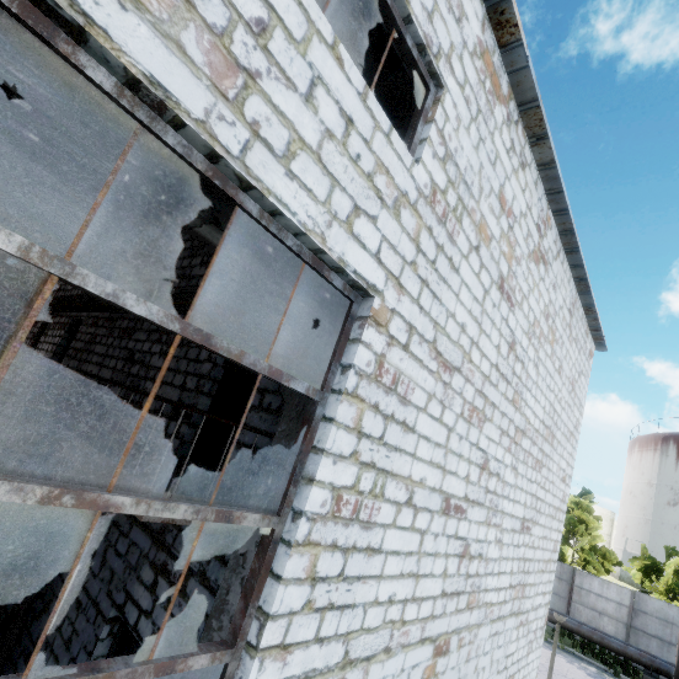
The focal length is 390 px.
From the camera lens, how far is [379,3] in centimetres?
373

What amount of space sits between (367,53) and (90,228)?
1348cm

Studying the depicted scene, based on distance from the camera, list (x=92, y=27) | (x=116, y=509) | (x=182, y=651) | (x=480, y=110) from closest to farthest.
1. (x=92, y=27)
2. (x=116, y=509)
3. (x=182, y=651)
4. (x=480, y=110)

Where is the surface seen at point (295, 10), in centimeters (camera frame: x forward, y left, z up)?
(282, 29, 223)

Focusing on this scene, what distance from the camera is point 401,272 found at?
12.9 ft

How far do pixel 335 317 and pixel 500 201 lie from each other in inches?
123

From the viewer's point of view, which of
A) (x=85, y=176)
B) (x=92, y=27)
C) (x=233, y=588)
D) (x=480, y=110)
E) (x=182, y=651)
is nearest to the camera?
(x=92, y=27)

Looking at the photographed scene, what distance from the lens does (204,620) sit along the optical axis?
4247mm

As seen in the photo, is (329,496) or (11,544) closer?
(329,496)

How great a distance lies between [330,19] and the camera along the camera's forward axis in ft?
17.8

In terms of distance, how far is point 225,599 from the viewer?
3693 millimetres

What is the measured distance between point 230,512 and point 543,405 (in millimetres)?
7276

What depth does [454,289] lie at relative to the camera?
4.78m

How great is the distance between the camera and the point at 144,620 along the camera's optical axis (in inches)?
190

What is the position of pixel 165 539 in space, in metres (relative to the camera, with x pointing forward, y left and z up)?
(5.25, 2.35, -2.72)

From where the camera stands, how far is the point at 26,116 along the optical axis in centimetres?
273

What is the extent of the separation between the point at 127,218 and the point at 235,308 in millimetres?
9187

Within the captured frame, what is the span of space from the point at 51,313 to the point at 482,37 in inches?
597

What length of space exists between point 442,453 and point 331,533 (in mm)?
2003

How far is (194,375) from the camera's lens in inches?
258

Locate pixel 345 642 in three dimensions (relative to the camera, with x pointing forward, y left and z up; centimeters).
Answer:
(356, -6, -287)

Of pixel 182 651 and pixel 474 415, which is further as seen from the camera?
pixel 474 415

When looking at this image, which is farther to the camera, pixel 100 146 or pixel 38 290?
pixel 38 290
